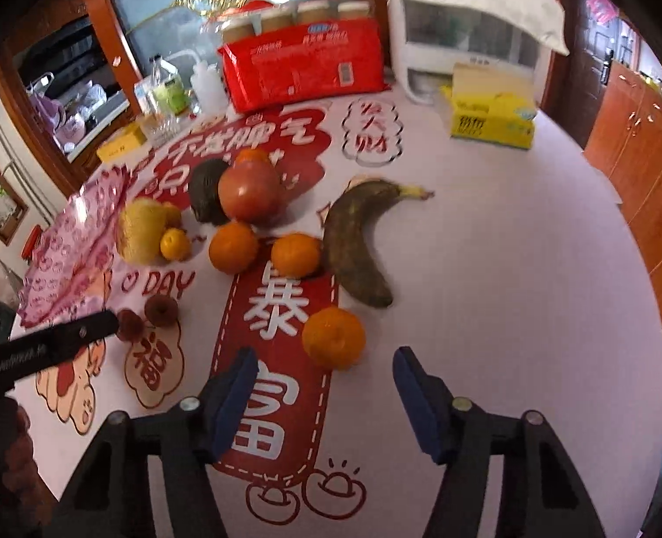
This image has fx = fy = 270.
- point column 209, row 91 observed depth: 44.4cm
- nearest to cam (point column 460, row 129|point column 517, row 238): point column 517, row 238
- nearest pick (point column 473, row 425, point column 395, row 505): point column 473, row 425
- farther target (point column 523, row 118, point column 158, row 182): point column 158, row 182
